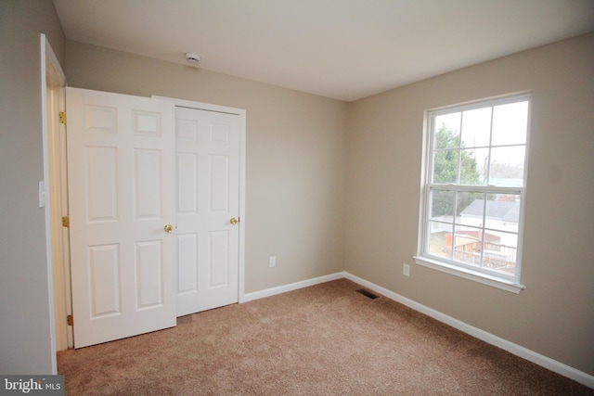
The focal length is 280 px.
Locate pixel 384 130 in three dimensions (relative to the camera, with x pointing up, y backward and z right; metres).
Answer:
(0.82, -3.36, 1.06)

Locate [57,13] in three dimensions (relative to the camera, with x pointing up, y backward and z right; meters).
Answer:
(1.24, -1.86, -1.61)

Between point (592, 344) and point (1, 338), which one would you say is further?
point (592, 344)

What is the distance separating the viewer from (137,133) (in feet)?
7.69

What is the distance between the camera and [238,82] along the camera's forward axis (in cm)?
297

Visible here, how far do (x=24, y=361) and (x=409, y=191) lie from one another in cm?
319

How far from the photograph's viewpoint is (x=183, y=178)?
273cm

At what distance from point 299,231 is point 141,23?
8.44ft

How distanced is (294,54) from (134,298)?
99.6 inches

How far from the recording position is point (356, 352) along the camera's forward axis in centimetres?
228

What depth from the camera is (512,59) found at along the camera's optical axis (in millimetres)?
2279

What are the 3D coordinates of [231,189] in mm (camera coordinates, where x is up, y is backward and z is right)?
(91, -3010, -709)

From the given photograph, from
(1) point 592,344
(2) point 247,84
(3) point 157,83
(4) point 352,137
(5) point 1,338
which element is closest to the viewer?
(5) point 1,338

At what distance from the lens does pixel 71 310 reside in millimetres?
2221

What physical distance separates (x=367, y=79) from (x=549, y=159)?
174 cm

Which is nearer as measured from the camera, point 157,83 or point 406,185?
point 157,83

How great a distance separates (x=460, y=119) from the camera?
8.98 ft

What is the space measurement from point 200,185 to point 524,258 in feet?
9.68

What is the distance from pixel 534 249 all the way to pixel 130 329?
340 centimetres

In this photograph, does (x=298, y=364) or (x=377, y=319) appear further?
(x=377, y=319)

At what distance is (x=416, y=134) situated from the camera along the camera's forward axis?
3.03 m

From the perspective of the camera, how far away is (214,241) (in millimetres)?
2949

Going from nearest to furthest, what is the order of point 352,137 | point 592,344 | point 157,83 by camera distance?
1. point 592,344
2. point 157,83
3. point 352,137
